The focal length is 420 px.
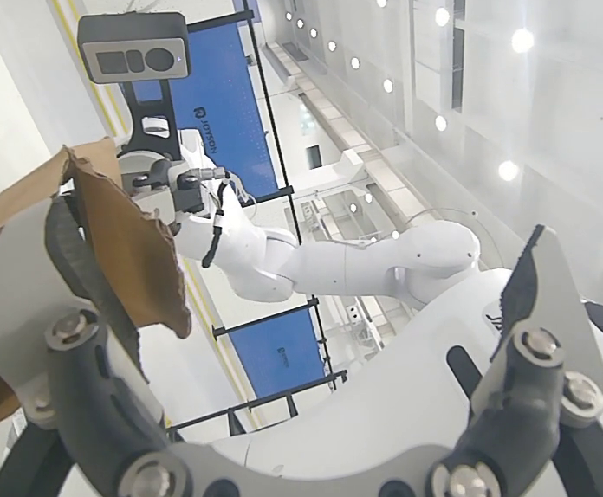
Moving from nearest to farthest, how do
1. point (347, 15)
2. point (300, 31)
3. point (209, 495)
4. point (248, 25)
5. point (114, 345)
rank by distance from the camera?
point (209, 495) → point (114, 345) → point (248, 25) → point (347, 15) → point (300, 31)

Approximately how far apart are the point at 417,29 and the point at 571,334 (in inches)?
260.80

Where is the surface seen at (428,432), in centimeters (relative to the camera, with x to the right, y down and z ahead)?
(11.9, 17.2, 39.6)

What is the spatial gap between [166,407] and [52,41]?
7.659 ft

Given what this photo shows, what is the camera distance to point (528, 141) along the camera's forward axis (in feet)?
15.57

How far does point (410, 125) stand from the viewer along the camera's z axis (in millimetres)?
6600

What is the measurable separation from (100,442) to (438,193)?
6729 mm

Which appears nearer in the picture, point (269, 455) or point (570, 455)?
point (570, 455)

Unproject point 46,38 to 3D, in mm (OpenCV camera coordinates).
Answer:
(-1496, -1221, 2305)

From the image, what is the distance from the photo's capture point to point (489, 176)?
18.161ft

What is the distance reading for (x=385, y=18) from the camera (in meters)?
6.12

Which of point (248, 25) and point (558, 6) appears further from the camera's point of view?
point (558, 6)

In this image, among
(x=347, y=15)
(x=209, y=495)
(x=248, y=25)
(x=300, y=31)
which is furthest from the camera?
(x=300, y=31)

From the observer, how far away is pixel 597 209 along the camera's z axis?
4.17 meters

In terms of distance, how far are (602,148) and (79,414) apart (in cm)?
511.4

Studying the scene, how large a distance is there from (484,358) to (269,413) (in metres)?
3.75

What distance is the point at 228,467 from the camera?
0.06 m

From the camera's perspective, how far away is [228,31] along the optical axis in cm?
273.2

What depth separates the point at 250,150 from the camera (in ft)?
10.68

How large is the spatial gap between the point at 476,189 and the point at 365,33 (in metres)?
3.29

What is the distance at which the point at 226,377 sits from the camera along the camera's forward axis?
178.23 inches

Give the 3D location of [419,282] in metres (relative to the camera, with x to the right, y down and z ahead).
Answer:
(0.178, 0.051, 0.624)

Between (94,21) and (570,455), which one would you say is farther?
(94,21)
